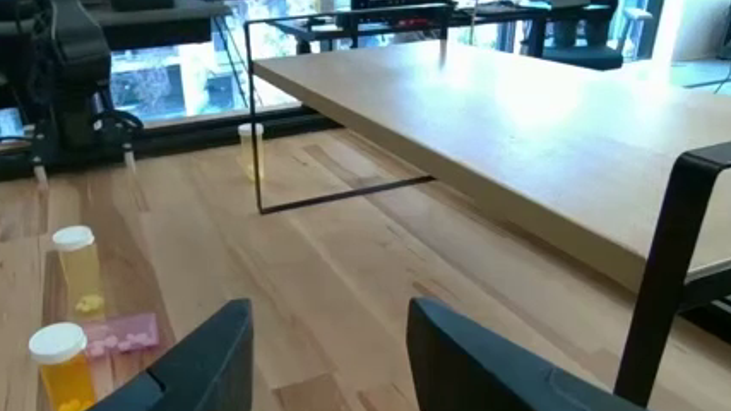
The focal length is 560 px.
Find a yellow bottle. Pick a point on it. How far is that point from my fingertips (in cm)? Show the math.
Where the fingertips would meet: pixel (339, 319), depth: about 10.9 cm
Yellow bottle: pixel (57, 343), depth: about 27.3 cm
Forward = object depth - fingertip depth = 27.3 - 10.9 = 16.4 cm
Right of the fingertips: about -12.4 cm
Down from the fingertips: about 4.0 cm
Distance = sqrt(forward^2 + right^2 + down^2) = sqrt(16.4^2 + (-12.4)^2 + 4.0^2) = 20.9 cm
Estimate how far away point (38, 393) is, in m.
0.331
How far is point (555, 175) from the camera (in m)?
0.216
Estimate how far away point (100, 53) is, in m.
0.647
